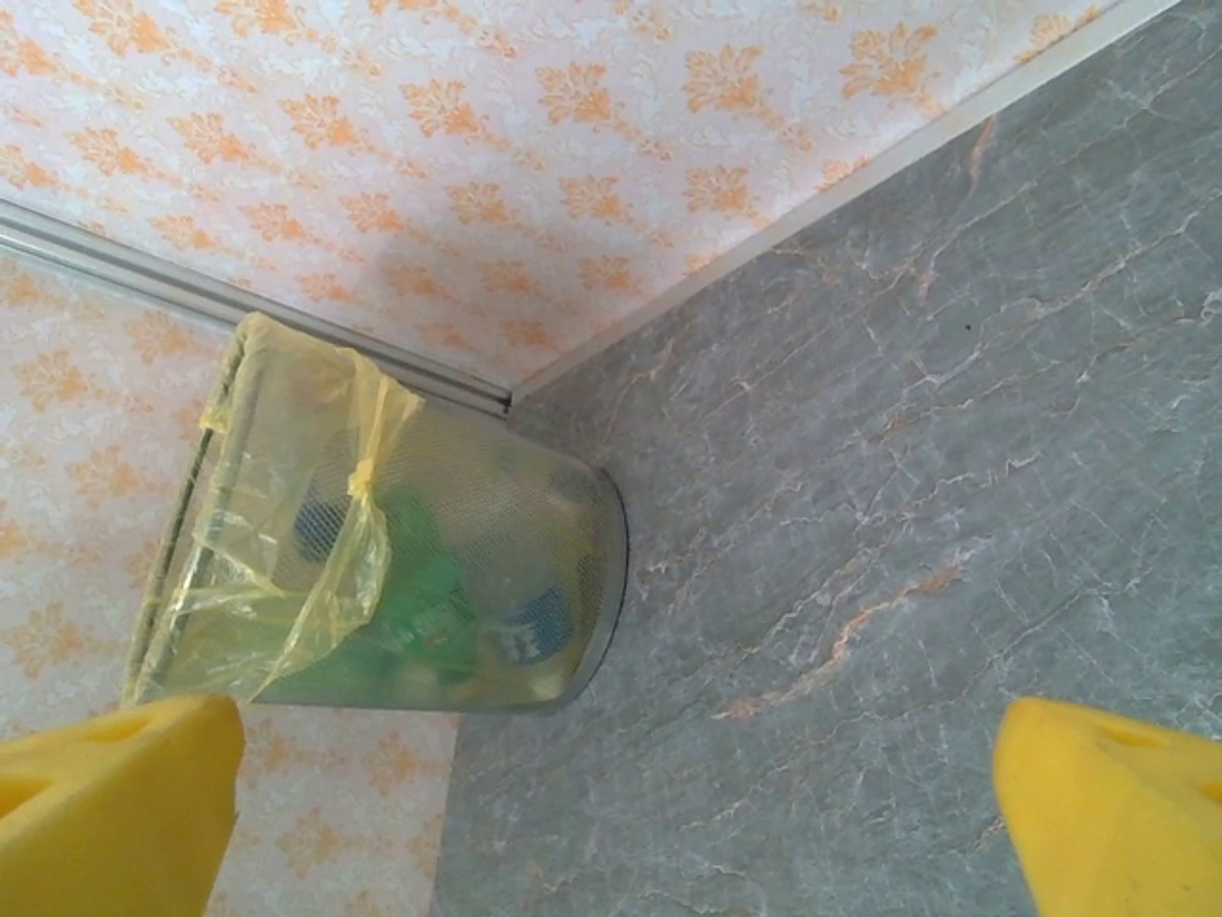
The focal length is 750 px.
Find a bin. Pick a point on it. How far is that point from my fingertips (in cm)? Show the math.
Where the fingertips would meet: at (621, 733), depth: about 9.3 cm
Bin: at (375, 549), depth: about 41.3 cm
Ahead = object depth - fingertip depth = 41.3 - 9.3 = 32.0 cm
Right of the fingertips: about -13.5 cm
Down from the fingertips: about 1.9 cm
Distance = sqrt(ahead^2 + right^2 + down^2) = sqrt(32.0^2 + (-13.5)^2 + 1.9^2) = 34.8 cm
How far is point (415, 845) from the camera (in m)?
0.732
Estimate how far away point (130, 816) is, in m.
0.073
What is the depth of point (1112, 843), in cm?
7.4
